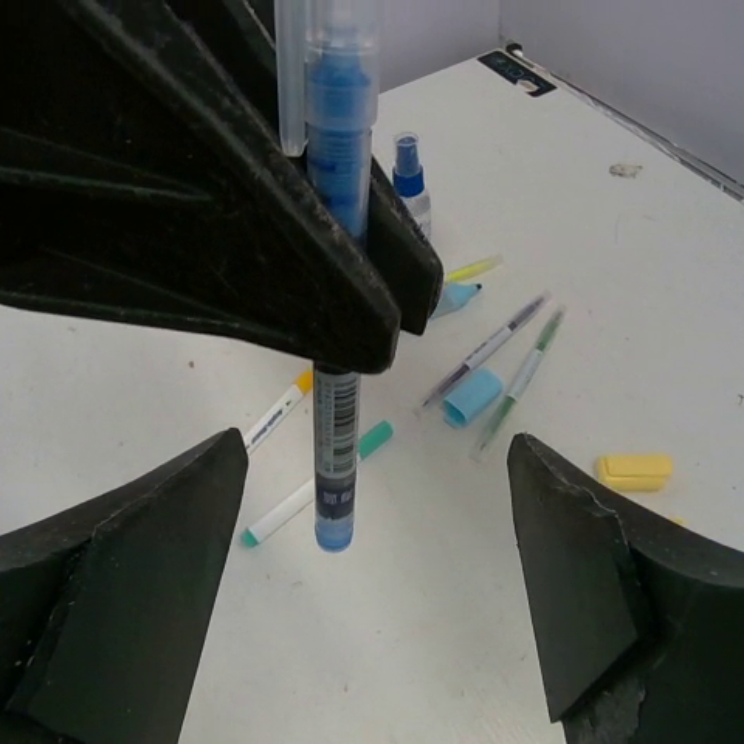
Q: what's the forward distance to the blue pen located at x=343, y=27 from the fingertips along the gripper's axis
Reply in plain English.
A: Moving straight along its axis, the tool tip reaches the level of the blue pen located at x=343, y=27 after 0.5 centimeters.
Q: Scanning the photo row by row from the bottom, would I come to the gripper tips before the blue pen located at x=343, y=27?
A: Yes.
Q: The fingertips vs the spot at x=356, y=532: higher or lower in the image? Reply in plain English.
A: In the image, the fingertips appear higher than the spot at x=356, y=532.
